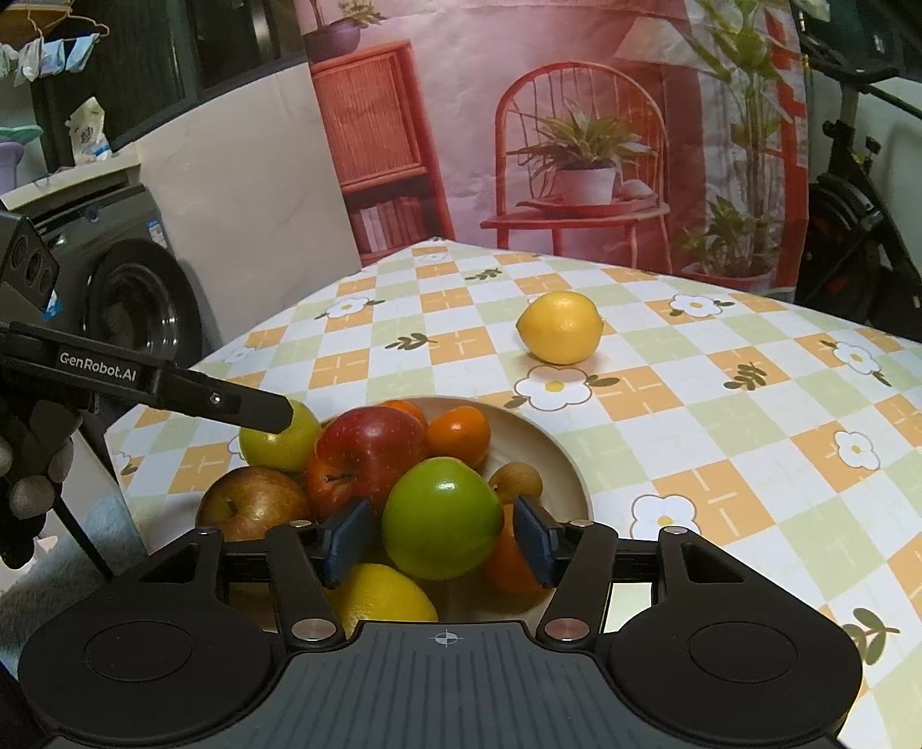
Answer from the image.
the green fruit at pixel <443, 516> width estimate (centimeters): 4
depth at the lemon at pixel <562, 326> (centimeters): 29
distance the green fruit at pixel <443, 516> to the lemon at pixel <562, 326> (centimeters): 21
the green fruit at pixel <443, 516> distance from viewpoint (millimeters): 123
